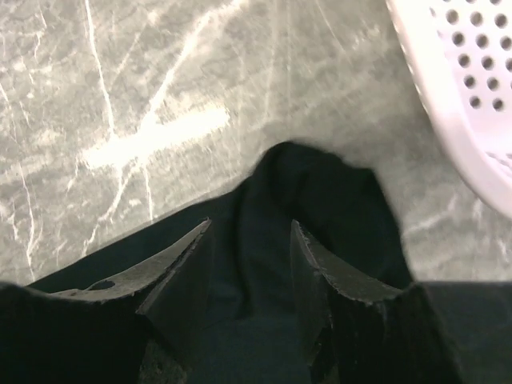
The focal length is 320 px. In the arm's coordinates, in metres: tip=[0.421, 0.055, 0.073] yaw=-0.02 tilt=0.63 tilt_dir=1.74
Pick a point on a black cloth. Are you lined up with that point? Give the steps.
Black cloth: pixel (301, 183)
Where the gripper would land if lowered straight down: (268, 195)
Gap right in the image ≈ 0.021 m
Gap up in the image ≈ 0.008 m
Image right, in the arm's axes = (cos(yaw), sin(yaw)) = (cos(-0.02), sin(-0.02)) = (1.000, -0.020)
Image up, in the arm's axes = (-sin(yaw), cos(yaw)) = (0.020, 1.000)
Move = gap right * image right + gap up * image up = 0.021 * (1.000, -0.020) + 0.008 * (0.020, 1.000) = (0.021, 0.008) m
Target = tip + move = (0.421, 0.055) + (0.021, 0.008) = (0.442, 0.063) m
Distance to move = sqrt(0.021^2 + 0.008^2) = 0.022 m
Lined up (within 0.02 m)? 0.022 >= 0.02, so no
